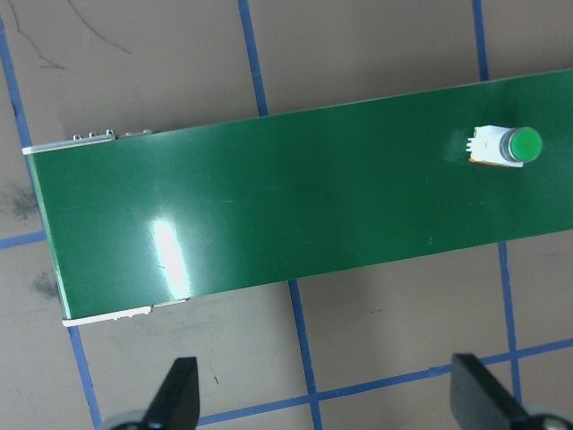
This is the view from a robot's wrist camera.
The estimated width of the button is 0.03 m.
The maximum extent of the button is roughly 0.06 m.
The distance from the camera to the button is 0.35 m.
